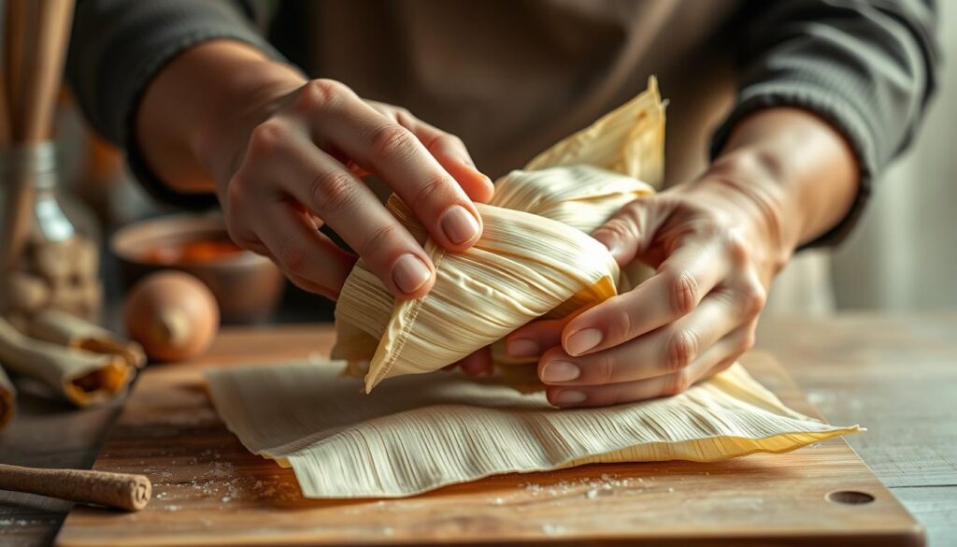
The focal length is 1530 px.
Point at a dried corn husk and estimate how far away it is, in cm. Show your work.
Pixel: (479, 428)
Edges: (226, 424), (858, 428)
Span in the image = √((858 - 226)² + (428 - 424)²) = 632 px
Real span ≈ 26.8 cm
Depth = focal length · real span / span in the image = 1530 · 26.8 / 632 = 64.9 cm
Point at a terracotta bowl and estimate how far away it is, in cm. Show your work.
Pixel: (221, 272)
Edges: (118, 230), (278, 297)
Span in the image = √((278 - 118)² + (297 - 230)²) = 173 px
Real span ≈ 10.8 cm
Depth = focal length · real span / span in the image = 1530 · 10.8 / 173 = 95.5 cm
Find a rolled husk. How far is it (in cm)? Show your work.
Pixel: (83, 337)
Edges: (33, 319), (146, 356)
Span in the image = √((146 - 33)² + (356 - 319)²) = 119 px
Real span ≈ 6.2 cm
Depth = focal length · real span / span in the image = 1530 · 6.2 / 119 = 79.7 cm
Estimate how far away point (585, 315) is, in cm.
64.3
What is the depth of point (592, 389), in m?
0.665
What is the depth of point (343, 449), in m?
0.629
